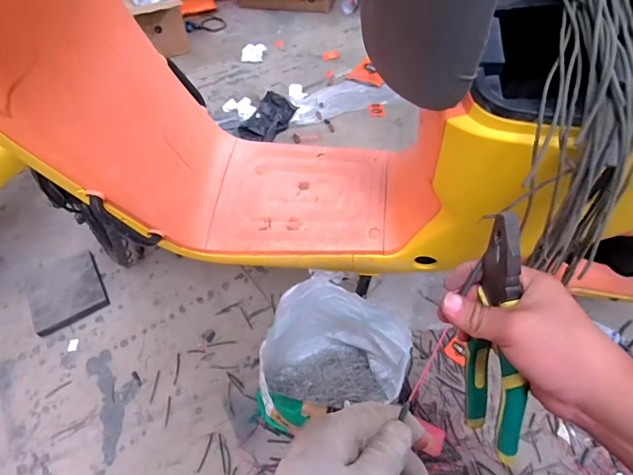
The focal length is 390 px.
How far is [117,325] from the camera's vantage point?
921 millimetres

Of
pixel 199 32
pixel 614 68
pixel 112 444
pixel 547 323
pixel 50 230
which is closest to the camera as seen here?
pixel 547 323

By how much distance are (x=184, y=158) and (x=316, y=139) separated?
2.181ft

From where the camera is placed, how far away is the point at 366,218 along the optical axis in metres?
0.732

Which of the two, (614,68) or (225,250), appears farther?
(225,250)

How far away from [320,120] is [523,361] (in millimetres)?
1229

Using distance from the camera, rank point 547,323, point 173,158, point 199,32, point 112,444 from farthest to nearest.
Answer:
point 199,32 > point 112,444 > point 173,158 > point 547,323

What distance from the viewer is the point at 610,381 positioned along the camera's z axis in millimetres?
240

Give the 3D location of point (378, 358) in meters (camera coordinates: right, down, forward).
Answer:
(0.123, 0.241, 0.785)

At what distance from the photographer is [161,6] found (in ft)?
5.024

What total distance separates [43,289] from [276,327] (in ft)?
2.146

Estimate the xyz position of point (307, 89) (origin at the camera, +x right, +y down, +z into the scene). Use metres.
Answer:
(-0.034, -0.571, 1.515)

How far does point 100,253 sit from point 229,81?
0.876 metres

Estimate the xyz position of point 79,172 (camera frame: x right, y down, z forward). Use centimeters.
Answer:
(-33.7, -9.2, 56.1)

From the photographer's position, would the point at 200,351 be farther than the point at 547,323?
Yes

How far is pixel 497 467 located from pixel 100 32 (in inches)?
37.86

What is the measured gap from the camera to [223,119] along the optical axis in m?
1.355

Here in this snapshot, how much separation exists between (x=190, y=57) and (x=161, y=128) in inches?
49.70

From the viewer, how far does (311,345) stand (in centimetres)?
83.3

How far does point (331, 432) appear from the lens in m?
0.242

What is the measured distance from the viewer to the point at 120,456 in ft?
2.476

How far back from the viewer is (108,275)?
39.49 inches

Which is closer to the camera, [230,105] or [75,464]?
[75,464]
